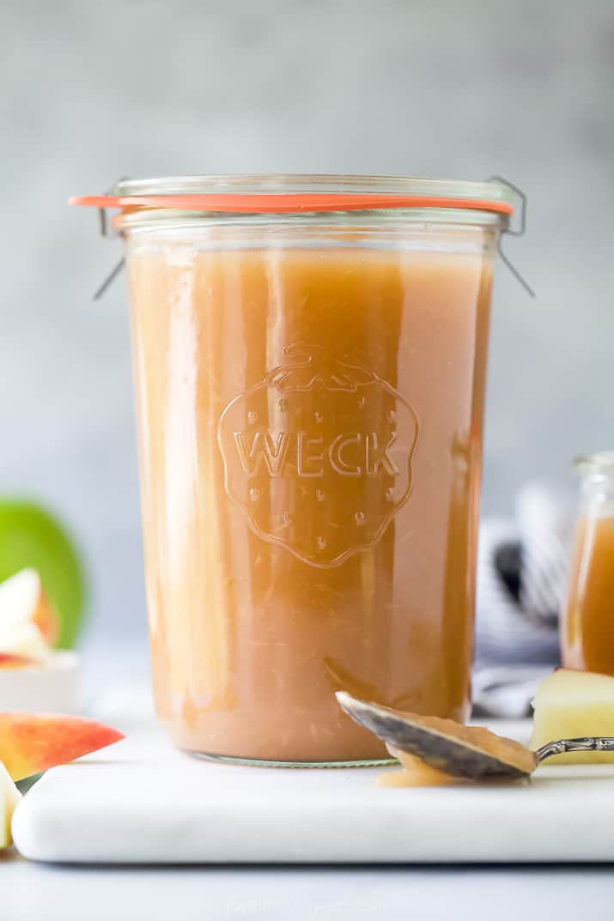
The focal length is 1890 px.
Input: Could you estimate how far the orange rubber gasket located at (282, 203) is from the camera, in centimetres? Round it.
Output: 48 cm or so.
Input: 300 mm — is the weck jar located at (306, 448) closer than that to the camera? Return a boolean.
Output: False
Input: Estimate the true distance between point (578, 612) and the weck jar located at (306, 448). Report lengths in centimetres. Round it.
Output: Roughly 14 cm in a straight line.
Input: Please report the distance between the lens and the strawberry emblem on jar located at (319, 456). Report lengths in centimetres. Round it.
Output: About 49 cm from the camera.
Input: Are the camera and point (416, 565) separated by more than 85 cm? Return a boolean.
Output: False
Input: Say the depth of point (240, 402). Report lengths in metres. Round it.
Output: Maybe 0.49 m.
